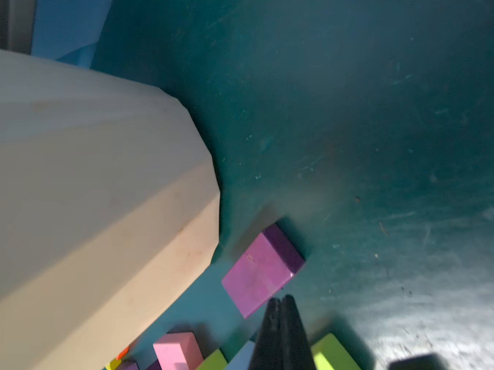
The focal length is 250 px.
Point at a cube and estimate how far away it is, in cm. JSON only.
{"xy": [271, 261], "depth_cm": 13.6}
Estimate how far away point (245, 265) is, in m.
0.15
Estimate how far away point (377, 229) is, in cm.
11.5
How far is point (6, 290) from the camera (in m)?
0.07
